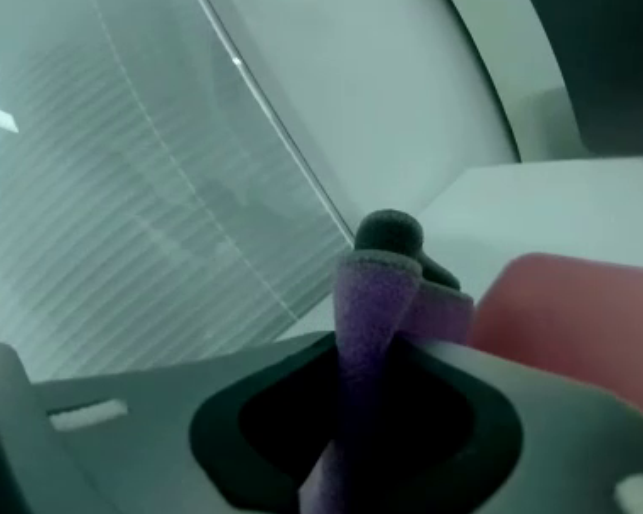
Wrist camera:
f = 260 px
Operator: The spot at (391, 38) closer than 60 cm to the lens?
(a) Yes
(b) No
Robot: (a)
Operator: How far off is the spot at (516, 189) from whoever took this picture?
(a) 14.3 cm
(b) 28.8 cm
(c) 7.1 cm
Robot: (b)
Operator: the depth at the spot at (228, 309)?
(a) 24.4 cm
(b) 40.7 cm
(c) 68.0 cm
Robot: (b)
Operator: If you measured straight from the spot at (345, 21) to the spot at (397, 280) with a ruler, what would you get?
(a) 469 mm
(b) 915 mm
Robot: (a)
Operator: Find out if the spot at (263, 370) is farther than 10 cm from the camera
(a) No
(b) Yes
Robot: (a)
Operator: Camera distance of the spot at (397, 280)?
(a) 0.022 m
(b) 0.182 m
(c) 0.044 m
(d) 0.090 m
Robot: (d)
